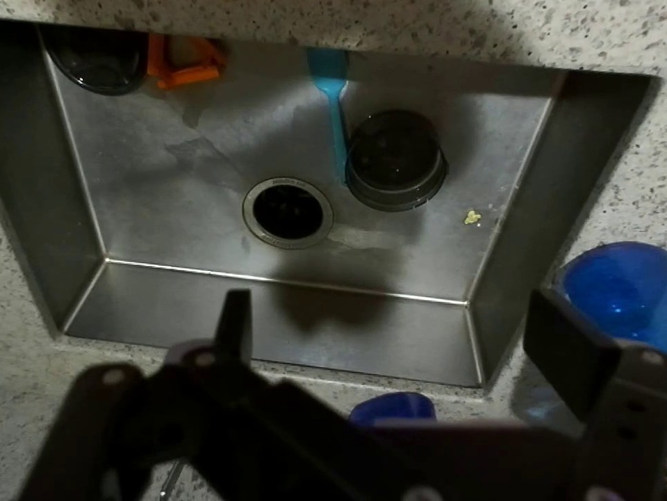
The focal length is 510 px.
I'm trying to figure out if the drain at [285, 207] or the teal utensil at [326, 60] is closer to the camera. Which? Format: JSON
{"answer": "teal utensil"}
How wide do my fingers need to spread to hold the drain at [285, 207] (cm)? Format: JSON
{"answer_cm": 11.3}
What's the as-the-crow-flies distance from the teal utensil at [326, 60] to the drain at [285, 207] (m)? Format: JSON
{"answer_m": 0.198}
